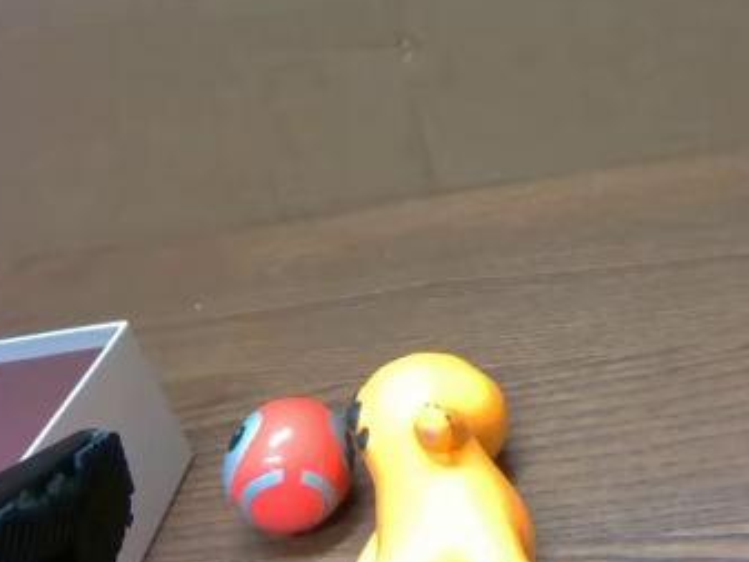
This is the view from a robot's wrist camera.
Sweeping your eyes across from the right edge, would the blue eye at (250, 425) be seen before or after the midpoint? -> after
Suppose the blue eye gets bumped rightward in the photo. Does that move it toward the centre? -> yes
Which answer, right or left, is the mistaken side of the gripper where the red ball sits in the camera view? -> right
